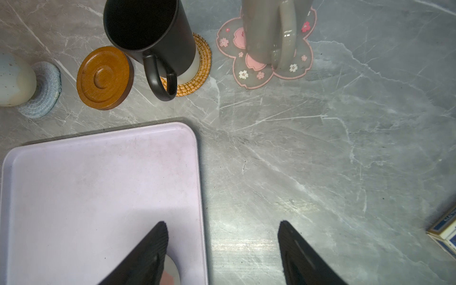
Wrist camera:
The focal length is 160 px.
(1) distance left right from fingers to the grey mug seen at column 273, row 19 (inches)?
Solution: Right 2.1 in
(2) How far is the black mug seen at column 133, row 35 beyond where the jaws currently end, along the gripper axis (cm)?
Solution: Around 18.1 cm
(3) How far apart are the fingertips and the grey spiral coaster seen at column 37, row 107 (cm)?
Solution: Around 43.2 cm
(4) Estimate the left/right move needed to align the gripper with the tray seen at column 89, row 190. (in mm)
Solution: Left 227 mm
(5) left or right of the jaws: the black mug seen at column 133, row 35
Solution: Left
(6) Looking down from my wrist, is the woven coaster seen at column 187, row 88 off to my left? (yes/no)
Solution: Yes
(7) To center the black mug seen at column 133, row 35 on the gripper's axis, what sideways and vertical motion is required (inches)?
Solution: Left 4.4 in, up 4.2 in
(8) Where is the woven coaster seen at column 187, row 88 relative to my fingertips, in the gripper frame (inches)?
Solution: Left 2.1 in, up 1.5 in, forward 8.1 in
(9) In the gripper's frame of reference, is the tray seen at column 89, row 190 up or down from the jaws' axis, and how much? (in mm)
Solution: Down 113 mm
